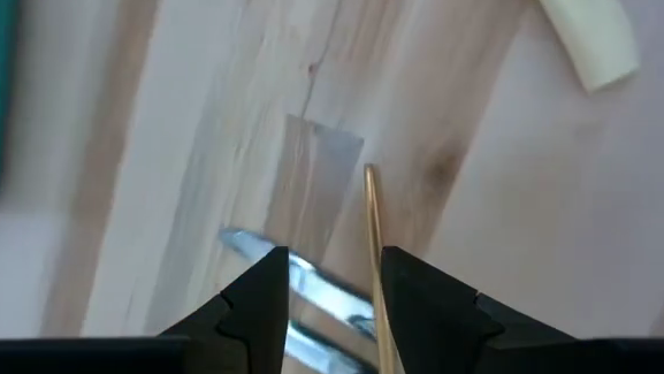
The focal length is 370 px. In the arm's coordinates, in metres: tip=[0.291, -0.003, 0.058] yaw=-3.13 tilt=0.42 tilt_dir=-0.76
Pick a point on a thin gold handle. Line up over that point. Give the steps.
Thin gold handle: at (373, 237)
Going straight down, the gripper lands at: (369, 230)
Offset right in the picture ≈ 0.002 m
Offset up in the picture ≈ -0.003 m
Picture right, in the arm's axes = (cos(yaw), sin(yaw)) = (cos(-3.13), sin(-3.13)) = (-1.000, -0.012)
Picture up, in the arm's axes = (-sin(yaw), cos(yaw)) = (0.012, -1.000)
Move = offset right × picture right + offset up × picture up = 0.002 × (-1.000, -0.012) + (-0.003) × (0.012, -1.000) = (-0.002, 0.003) m
New position = tip + move = (0.291, -0.003) + (-0.002, 0.003) = (0.289, 0.000) m
Length of the move = √((-0.002)² + 0.003²) = 0.004 m
Lined up already (within 0.02 m)? 0.004 < 0.02, so yes
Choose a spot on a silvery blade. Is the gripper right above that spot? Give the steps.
Silvery blade: at (315, 284)
Going straight down, the gripper lands at: (369, 230)
Offset right in the picture ≈ -0.026 m
Offset up in the picture ≈ -0.028 m
Picture right, in the arm's axes = (cos(yaw), sin(yaw)) = (cos(-3.13), sin(-3.13)) = (-1.000, -0.012)
Picture up, in the arm's axes = (-sin(yaw), cos(yaw)) = (0.012, -1.000)
Move = offset right × picture right + offset up × picture up = -0.026 × (-1.000, -0.012) + (-0.028) × (0.012, -1.000) = (0.026, 0.028) m
New position = tip + move = (0.291, -0.003) + (0.026, 0.028) = (0.317, 0.025) m
Length of the move = √(0.026² + 0.028²) = 0.038 m
Lined up (within 0.02 m)? 0.038 ≥ 0.02, so no
